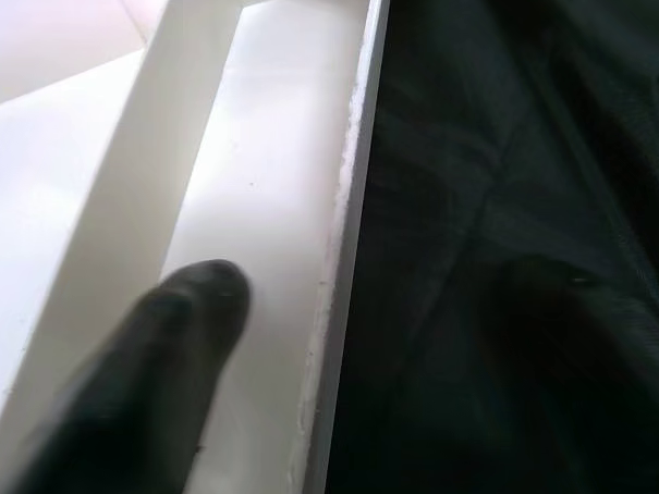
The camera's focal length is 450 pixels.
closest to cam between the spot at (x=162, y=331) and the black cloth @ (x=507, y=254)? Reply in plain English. It looks like the spot at (x=162, y=331) is nearer.
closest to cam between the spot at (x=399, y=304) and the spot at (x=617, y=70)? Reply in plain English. It looks like the spot at (x=399, y=304) is nearer.
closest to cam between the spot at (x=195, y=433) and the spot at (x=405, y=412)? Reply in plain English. It looks like the spot at (x=195, y=433) is nearer.
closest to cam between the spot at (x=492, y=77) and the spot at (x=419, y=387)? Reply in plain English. It looks like the spot at (x=419, y=387) is nearer.
